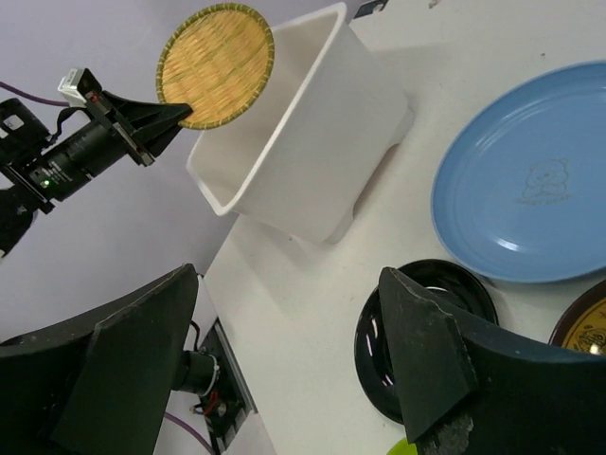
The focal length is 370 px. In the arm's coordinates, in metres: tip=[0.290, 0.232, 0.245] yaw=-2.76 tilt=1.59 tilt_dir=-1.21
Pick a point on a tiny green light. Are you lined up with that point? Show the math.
Tiny green light: pixel (46, 182)
Where the gripper would land if lowered straight down: (530, 394)
Gap right in the image ≈ -0.330 m
Gap up in the image ≈ 0.247 m
Image right, in the arm's axes = (cos(yaw), sin(yaw)) = (cos(-2.76), sin(-2.76)) = (-0.928, -0.372)
Image up, in the arm's axes = (-sin(yaw), cos(yaw)) = (0.372, -0.928)
Move = gap right * image right + gap up * image up = -0.330 * (-0.928, -0.372) + 0.247 * (0.372, -0.928) = (0.398, -0.106) m
New position = tip + move = (0.290, 0.232) + (0.398, -0.106) = (0.688, 0.126) m
Distance to move = sqrt(0.398^2 + (-0.106)^2) = 0.412 m
Lined up (within 0.02 m)? 0.412 >= 0.02, so no
